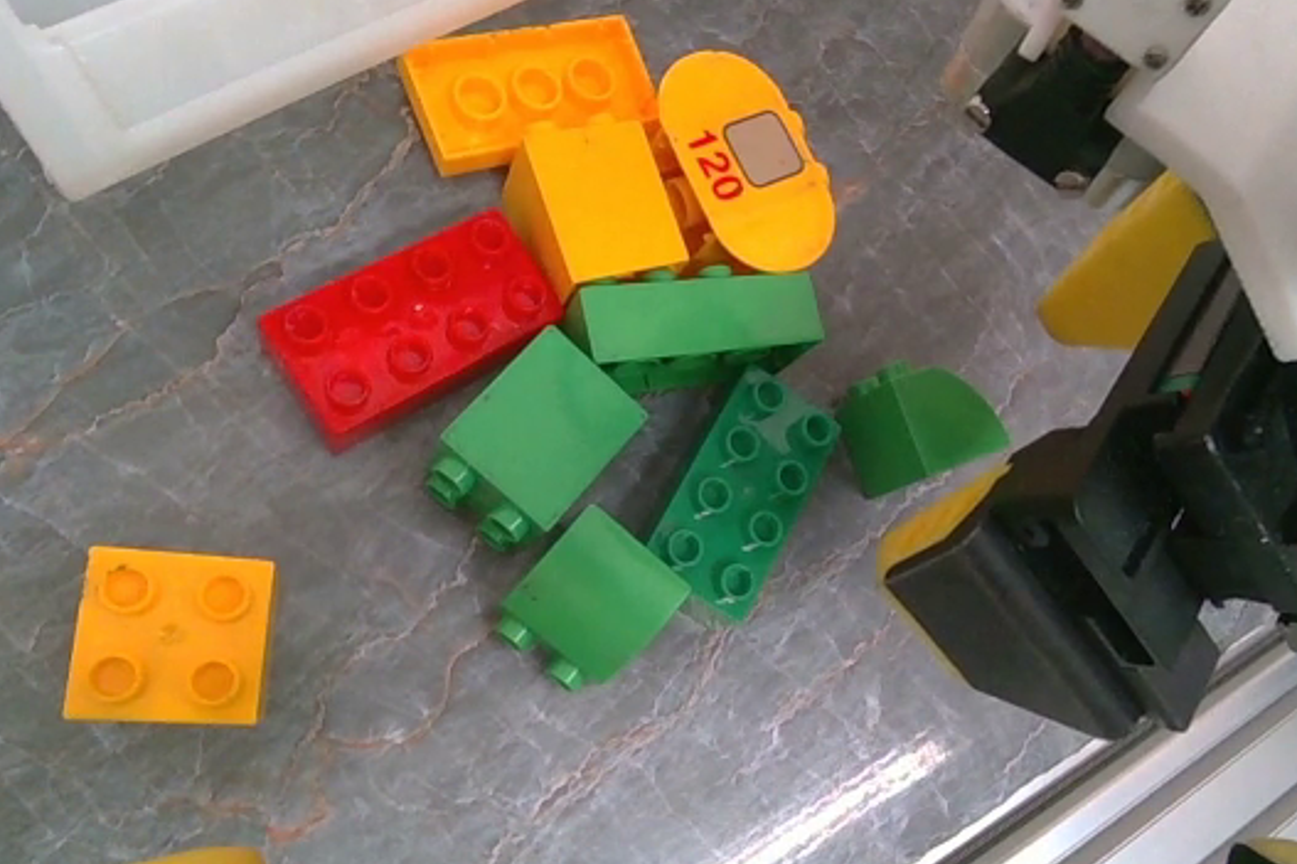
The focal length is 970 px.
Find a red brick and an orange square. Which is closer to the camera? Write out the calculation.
Red brick: pixel (412, 321), depth ≈ 22.7 cm
Orange square: pixel (168, 638), depth ≈ 17.8 cm
Depths: 17.8 < 22.7
Closer: orange square
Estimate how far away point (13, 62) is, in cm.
17.6
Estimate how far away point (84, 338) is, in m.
0.215
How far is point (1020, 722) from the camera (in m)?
0.297
